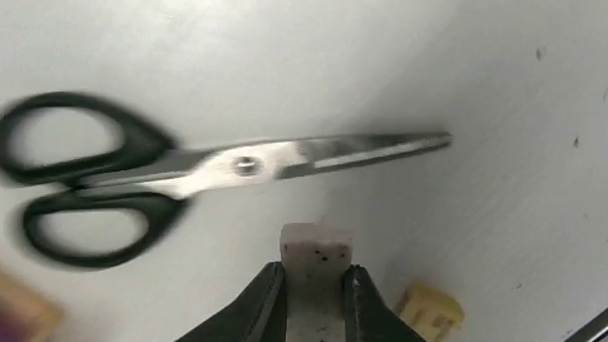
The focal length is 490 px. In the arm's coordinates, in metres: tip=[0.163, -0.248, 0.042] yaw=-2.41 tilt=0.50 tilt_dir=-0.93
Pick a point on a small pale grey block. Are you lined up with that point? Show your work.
Small pale grey block: pixel (316, 252)
Where the gripper would land: (316, 226)
Gap right in the picture ≈ -0.001 m
Gap up in the picture ≈ 0.011 m (as if seen from straight overhead; perspective puts the point's pixel below the landing spot)
Picture right, in the arm's axes = (cos(yaw), sin(yaw)) = (cos(-2.41), sin(-2.41)) = (-0.744, -0.668)
Picture up, in the arm's axes = (-sin(yaw), cos(yaw)) = (0.668, -0.744)
Move = gap right × picture right + gap up × picture up = -0.001 × (-0.744, -0.668) + 0.011 × (0.668, -0.744) = (0.008, -0.008) m
Target = tip + move = (0.163, -0.248) + (0.008, -0.008) = (0.171, -0.256) m
Length of the move = √(0.008² + (-0.008)²) = 0.011 m
Lined up (within 0.02 m)? 0.011 < 0.02, so yes
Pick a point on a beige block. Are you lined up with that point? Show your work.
Beige block: pixel (430, 313)
Where the gripper would land: (316, 226)
Gap right in the picture ≈ 0.043 m
Gap up in the picture ≈ -0.032 m
Picture right, in the arm's axes = (cos(yaw), sin(yaw)) = (cos(-2.41), sin(-2.41)) = (-0.744, -0.668)
Picture up, in the arm's axes = (-sin(yaw), cos(yaw)) = (0.668, -0.744)
Move = gap right × picture right + gap up × picture up = 0.043 × (-0.744, -0.668) + (-0.032) × (0.668, -0.744) = (-0.053, -0.005) m
Target = tip + move = (0.163, -0.248) + (-0.053, -0.005) = (0.110, -0.253) m
Length of the move = √((-0.053)² + (-0.005)²) = 0.053 m
Lined up (within 0.02 m)? 0.053 ≥ 0.02, so no
